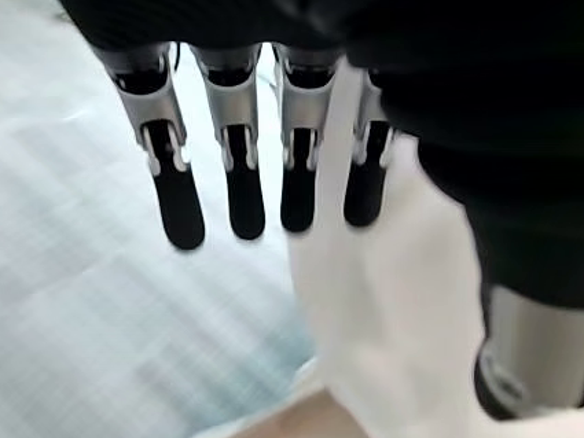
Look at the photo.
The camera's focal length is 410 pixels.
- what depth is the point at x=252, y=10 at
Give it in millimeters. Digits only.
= 76
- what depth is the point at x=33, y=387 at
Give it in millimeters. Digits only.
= 680
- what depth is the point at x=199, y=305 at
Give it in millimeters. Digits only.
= 863
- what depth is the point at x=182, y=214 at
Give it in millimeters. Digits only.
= 146
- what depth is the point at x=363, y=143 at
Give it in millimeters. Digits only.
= 149
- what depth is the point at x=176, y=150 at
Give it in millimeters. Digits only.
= 130
